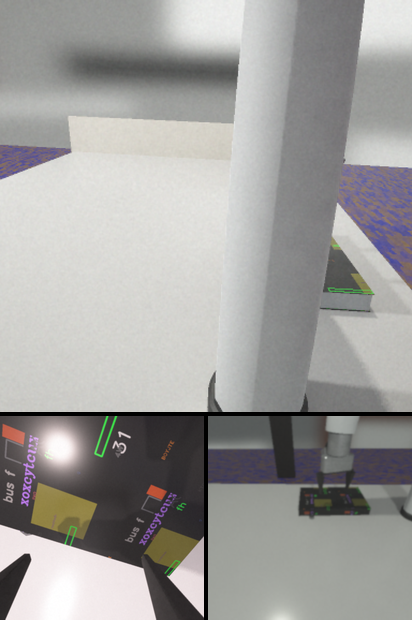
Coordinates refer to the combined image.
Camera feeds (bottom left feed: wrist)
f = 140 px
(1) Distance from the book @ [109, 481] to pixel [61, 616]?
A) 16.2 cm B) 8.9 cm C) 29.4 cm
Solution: C) 29.4 cm
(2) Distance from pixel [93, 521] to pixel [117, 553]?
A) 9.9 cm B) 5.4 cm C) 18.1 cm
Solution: B) 5.4 cm
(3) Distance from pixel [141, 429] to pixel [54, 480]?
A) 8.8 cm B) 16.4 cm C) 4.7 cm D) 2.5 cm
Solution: A) 8.8 cm
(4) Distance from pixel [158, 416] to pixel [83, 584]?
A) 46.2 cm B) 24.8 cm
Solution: B) 24.8 cm
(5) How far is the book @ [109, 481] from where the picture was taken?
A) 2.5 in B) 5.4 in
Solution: B) 5.4 in
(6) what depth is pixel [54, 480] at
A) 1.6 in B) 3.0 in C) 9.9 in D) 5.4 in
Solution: D) 5.4 in
